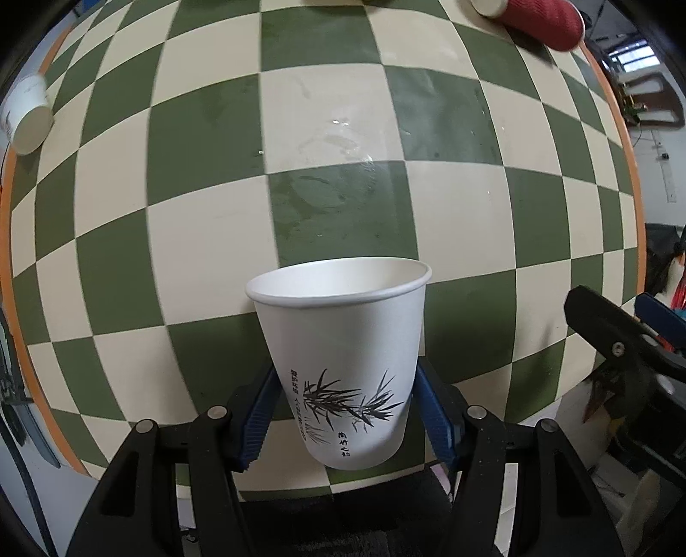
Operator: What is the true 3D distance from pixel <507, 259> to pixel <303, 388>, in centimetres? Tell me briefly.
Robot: They're about 16.5 cm apart.
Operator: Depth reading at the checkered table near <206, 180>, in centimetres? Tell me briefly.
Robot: Estimated at 12.9 cm.
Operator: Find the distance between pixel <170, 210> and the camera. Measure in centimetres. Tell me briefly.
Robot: It's about 12.9 cm away.
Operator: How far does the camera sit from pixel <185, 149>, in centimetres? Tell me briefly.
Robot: Approximately 12.3 cm.
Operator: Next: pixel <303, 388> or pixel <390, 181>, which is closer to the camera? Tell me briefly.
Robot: Pixel <303, 388> is closest.
